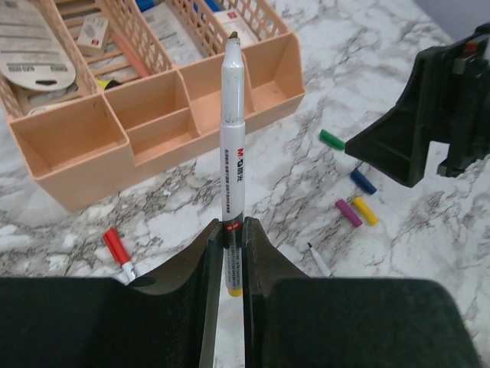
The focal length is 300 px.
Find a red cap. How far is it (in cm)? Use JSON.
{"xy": [111, 238], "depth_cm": 31.2}
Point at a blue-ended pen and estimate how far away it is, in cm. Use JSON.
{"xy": [357, 178], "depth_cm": 40.9}
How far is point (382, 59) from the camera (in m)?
0.530
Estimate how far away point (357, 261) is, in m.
0.370
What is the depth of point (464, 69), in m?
0.186
